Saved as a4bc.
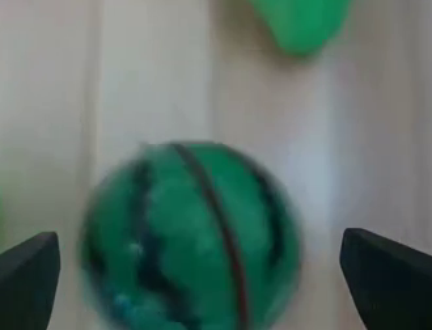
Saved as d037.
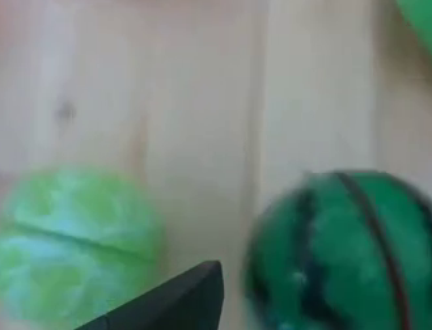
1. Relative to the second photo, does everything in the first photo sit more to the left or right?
left
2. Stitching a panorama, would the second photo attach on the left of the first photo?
yes
